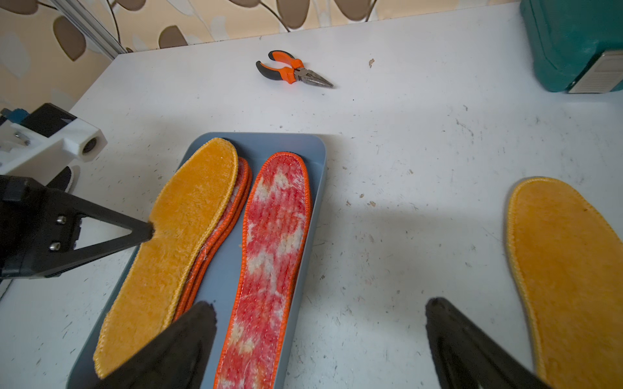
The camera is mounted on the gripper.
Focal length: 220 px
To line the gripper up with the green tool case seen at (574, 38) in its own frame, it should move 0.249 m to the right and 0.117 m up.
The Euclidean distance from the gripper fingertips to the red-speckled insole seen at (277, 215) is 0.147 m.
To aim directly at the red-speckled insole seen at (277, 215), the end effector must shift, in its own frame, down.
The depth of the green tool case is 0.211 m.
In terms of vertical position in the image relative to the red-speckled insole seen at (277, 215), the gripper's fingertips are further down.
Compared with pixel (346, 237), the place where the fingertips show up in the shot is lower.
